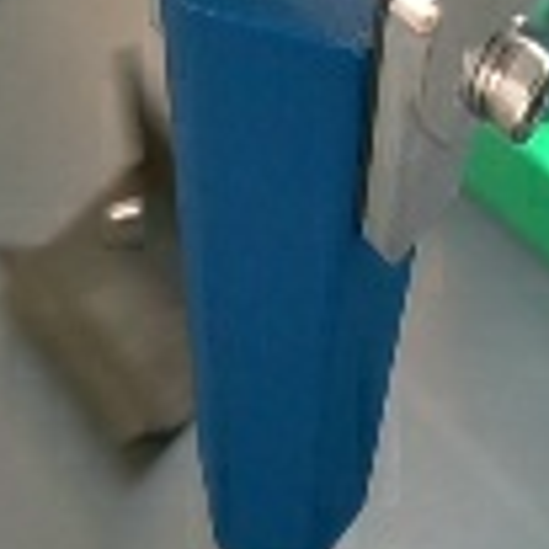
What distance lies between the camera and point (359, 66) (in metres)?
0.11

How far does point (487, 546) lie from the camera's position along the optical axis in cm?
40.7

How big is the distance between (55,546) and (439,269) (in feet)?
0.77

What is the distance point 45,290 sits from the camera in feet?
1.44

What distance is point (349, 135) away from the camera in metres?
0.12

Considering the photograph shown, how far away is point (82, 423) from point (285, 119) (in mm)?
340

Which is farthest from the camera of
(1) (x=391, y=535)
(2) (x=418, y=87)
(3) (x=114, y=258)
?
(3) (x=114, y=258)

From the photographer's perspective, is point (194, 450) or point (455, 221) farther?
point (455, 221)

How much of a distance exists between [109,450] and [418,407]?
0.16 metres

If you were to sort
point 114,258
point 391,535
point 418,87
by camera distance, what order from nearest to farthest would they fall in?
point 418,87
point 391,535
point 114,258

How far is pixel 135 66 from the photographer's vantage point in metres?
0.46

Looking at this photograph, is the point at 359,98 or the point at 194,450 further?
the point at 194,450

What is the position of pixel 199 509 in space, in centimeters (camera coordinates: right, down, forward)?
(-3.7, 8.8, 41.6)

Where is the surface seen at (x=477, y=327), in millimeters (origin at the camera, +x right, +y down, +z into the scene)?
(111, 22, 459)

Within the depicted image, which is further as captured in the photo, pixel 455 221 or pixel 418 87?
pixel 455 221

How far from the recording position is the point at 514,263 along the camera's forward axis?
477 mm

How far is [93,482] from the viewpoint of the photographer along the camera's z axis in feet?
1.38

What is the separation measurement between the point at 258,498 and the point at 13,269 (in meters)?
0.27

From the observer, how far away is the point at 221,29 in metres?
0.11

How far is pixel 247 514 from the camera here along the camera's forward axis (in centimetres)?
20.9

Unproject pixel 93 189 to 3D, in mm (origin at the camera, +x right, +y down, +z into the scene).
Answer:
(-110, -39, 502)
